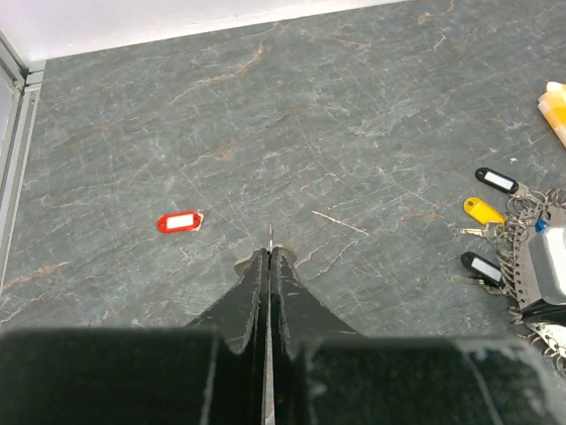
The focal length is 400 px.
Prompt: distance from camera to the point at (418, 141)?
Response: Around 49.7 cm

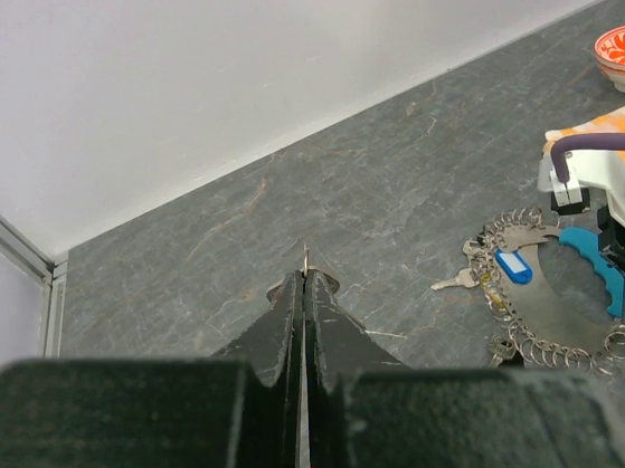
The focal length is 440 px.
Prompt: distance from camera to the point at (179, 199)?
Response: Around 72.0 cm

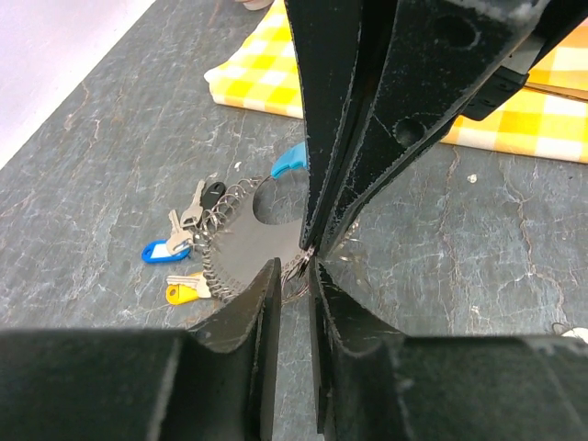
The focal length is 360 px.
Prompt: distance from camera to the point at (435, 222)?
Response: Around 25.5 cm

